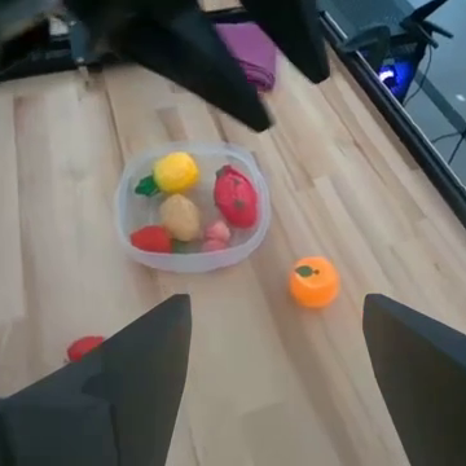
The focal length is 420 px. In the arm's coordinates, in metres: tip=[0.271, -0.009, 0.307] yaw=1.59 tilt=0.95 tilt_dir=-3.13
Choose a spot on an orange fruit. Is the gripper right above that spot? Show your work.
Orange fruit: pixel (315, 281)
Going straight down, the gripper lands at: (253, 455)
Offset right in the picture ≈ 0.064 m
Offset up in the picture ≈ 0.155 m
Picture right, in the arm's axes = (cos(yaw), sin(yaw)) = (cos(1.59), sin(1.59)) = (-0.019, 1.000)
Picture up, in the arm's axes = (-sin(yaw), cos(yaw)) = (-1.000, -0.019)
Move = offset right * picture right + offset up * picture up = 0.064 * (-0.019, 1.000) + 0.155 * (-1.000, -0.019) = (-0.156, 0.061) m
Goal = tip + move = (0.271, -0.009) + (-0.156, 0.061) = (0.115, 0.052) m
Distance to move = sqrt((-0.156)^2 + 0.061^2) = 0.168 m
Lined up (within 0.02 m)? 0.168 >= 0.02, so no
